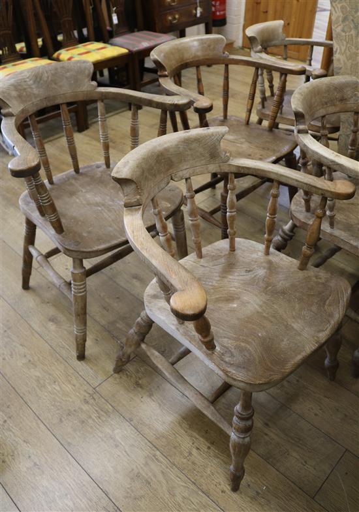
Q: What depth does the camera see the chair seat at (256, 311) at, in feet? Roughly is fine. Answer in a sentence.
A: The camera depth at the chair seat at (256, 311) is 5 ft.
Q: Check whether the distance from the camera to the chair arm rest at (166, 269) is below 2 ft. Reply YES or NO.
A: NO
Q: So how far away from us is the turned chair leg at (79, 306) in this picture, in feet? Roughly is fine. Answer in a sentence.
A: The turned chair leg at (79, 306) is at a depth of 6 ft.
Q: So is the turned spindle at (193, 217) further from the camera than 12 ft, would you say? Reply YES or NO.
A: NO
